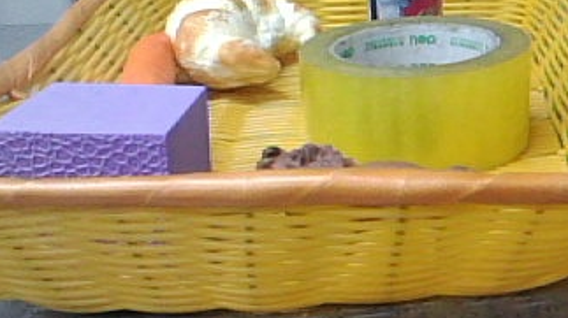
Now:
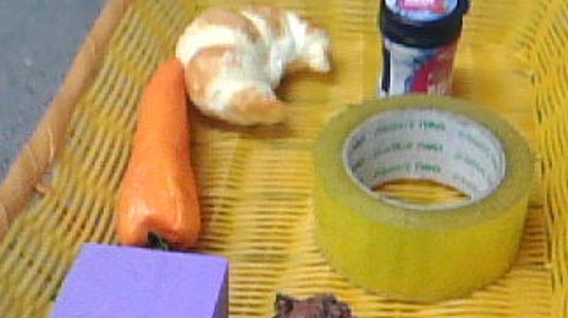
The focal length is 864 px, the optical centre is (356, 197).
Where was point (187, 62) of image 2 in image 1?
[174, 32]
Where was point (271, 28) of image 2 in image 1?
[258, 5]
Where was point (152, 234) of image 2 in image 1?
hidden
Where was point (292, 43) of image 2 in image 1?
[281, 18]
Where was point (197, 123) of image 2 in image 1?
hidden
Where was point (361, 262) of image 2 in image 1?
[356, 140]
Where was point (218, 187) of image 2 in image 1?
[208, 132]
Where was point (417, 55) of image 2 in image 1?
out of view
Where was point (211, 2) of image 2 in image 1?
hidden
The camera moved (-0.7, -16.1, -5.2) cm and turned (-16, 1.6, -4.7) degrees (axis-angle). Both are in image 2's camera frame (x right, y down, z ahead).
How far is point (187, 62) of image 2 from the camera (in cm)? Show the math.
Same point in image 1: (174, 32)
Lens distortion: small
With the camera's turn undone = (174, 32) rotated by (16, -1.6, 4.7) degrees = (155, -259)
Shift in y = -259 - 62 = -321 px
Pixels from centre = -259 - 197 = -456 px
Depth = (focal length * move down - pixels from centre * move ahead) / shift = (864 * (-16.1) - (-456) * (-5.2)) / (-321) = (-13910.4 - 2371.2) / (-321) = -16281.6 / (-321) = 50.7 cm
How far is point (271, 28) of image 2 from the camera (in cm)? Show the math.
Same point in image 1: (258, 5)
Lens distortion: small
With the camera's turn undone = (258, 5) rotated by (16, -1.6, 4.7) degrees = (250, -283)
Shift in y = -283 - 28 = -311 px
Pixels from centre = -283 - 197 = -480 px
Depth = (focal length * move down - pixels from centre * move ahead) / shift = (864 * (-16.1) - (-480) * (-5.2)) / (-311) = (-13910.4 - 2496) / (-311) = -16406.4 / (-311) = 52.8 cm
